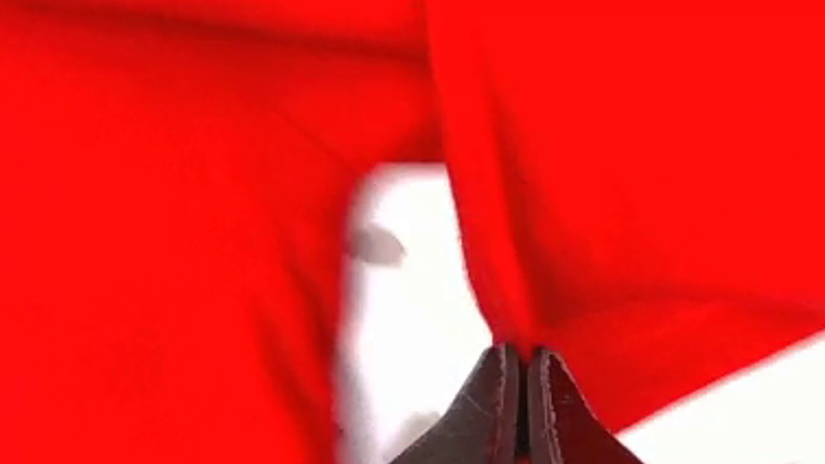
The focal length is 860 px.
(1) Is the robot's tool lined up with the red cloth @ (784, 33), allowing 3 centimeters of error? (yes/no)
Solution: no
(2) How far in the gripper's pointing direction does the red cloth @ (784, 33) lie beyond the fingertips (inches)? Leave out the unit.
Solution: 1.5
